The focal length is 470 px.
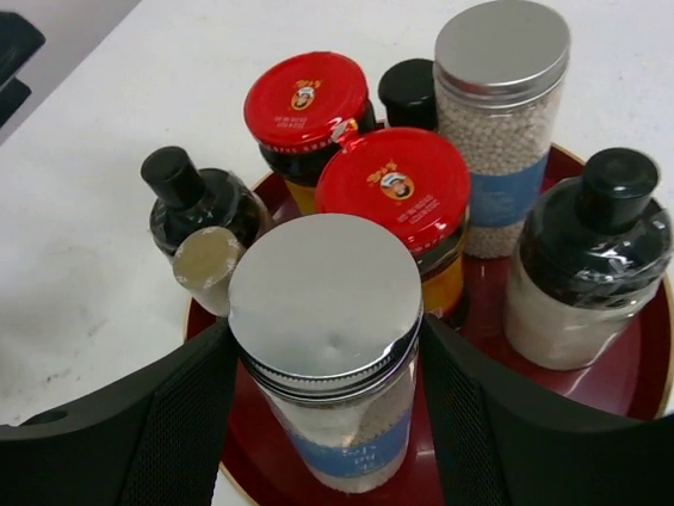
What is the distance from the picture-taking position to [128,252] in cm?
40.6

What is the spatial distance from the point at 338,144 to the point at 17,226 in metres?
0.389

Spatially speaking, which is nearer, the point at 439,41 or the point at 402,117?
the point at 439,41

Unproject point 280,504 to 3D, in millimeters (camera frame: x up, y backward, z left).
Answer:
(-143, -263, 32)

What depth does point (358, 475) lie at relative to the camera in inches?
7.76

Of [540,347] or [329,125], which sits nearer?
[329,125]

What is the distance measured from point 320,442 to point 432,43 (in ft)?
1.314

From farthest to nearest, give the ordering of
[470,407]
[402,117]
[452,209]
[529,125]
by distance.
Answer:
[402,117], [529,125], [452,209], [470,407]

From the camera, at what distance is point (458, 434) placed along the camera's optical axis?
100 mm

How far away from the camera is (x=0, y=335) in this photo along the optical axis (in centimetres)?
39.6

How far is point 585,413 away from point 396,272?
0.072 metres

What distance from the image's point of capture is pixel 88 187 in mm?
462

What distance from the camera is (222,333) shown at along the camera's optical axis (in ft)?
0.426

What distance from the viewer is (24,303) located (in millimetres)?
407

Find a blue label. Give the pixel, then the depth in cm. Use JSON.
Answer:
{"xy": [352, 455], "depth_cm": 17.0}

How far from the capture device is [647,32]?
0.389 meters

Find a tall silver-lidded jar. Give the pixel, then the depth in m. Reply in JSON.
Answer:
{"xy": [504, 94], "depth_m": 0.199}

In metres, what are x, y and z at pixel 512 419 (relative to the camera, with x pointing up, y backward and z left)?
(-0.025, -0.069, -0.026)

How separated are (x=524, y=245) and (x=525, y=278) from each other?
0.017 metres
